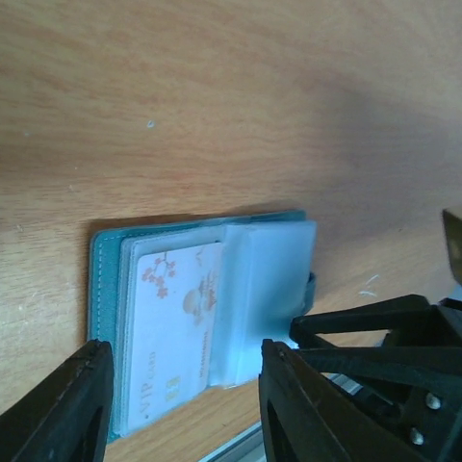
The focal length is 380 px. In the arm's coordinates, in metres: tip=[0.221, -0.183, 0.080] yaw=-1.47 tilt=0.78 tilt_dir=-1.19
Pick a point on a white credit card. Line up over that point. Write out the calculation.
White credit card: pixel (177, 281)
Spot straight below the gripper: (59, 279)
Gap right in the picture ≈ 0.050 m
Gap up in the picture ≈ -0.010 m
Picture right, in the arm's axes = (cos(yaw), sin(yaw)) = (cos(-1.47), sin(-1.47)) = (0.101, -0.995)
Picture up, in the arm's axes = (-sin(yaw), cos(yaw)) = (0.995, 0.101)
Move = gap right × picture right + gap up × picture up = 0.050 × (0.101, -0.995) + (-0.010) × (0.995, 0.101) = (-0.005, -0.051) m
New position = tip + move = (0.221, -0.183) + (-0.005, -0.051) = (0.216, -0.234) m
Distance to move = √((-0.005)² + (-0.051)²) = 0.051 m
Lined up to begin with (within 0.02 m)? 0.051 ≥ 0.02, so no
